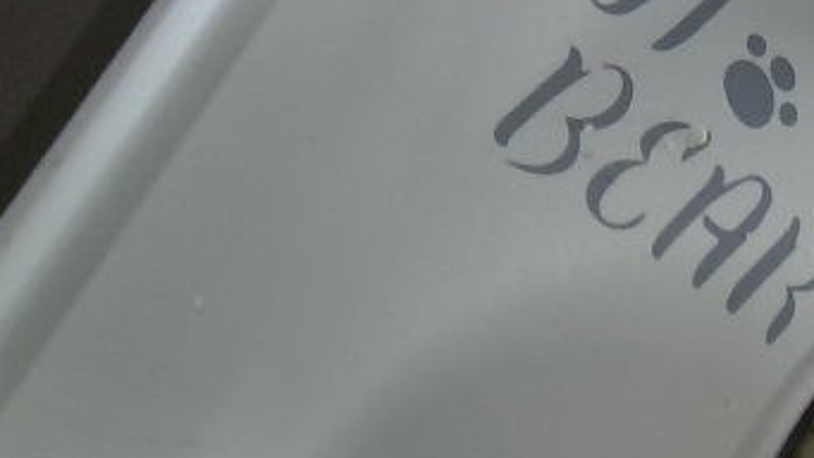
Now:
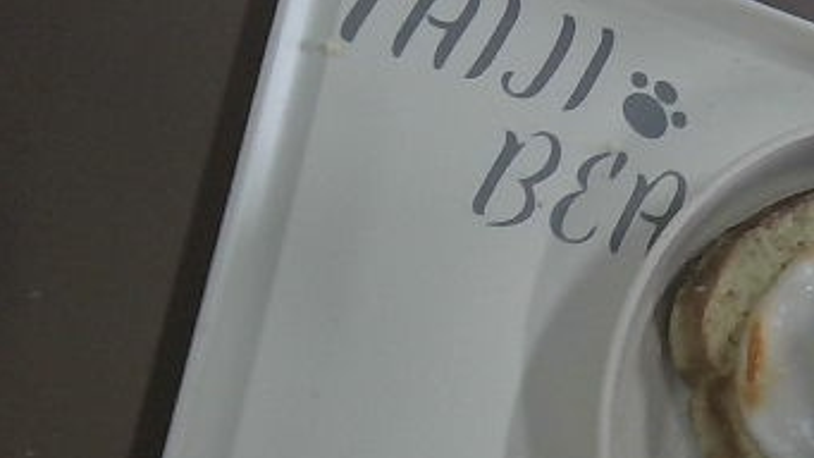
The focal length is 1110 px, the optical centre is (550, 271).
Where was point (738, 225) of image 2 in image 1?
moved
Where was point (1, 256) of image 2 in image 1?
out of view
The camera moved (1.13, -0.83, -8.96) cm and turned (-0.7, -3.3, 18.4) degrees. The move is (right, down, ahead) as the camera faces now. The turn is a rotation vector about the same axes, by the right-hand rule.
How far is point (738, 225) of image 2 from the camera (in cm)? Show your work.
Same point in image 1: it moved, so can't triangulate
Depth: about 29.9 cm
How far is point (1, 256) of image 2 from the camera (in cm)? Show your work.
Same point in image 1: out of view, so can't triangulate
Depth: about 26.3 cm
